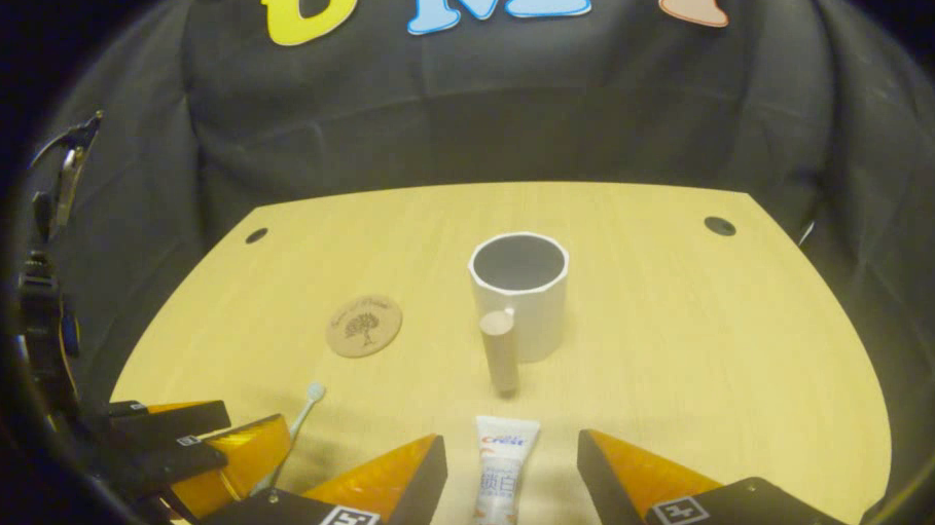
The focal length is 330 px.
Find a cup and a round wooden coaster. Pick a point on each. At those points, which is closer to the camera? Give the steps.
Cup: pixel (519, 259), depth ≈ 29.0 cm
Round wooden coaster: pixel (364, 324), depth ≈ 32.2 cm
Comparison: 29.0 < 32.2
Closer to the camera: cup
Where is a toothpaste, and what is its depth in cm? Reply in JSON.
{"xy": [506, 437], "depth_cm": 21.5}
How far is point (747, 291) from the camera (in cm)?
31.6
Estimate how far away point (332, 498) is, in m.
0.076
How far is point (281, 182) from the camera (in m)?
0.677
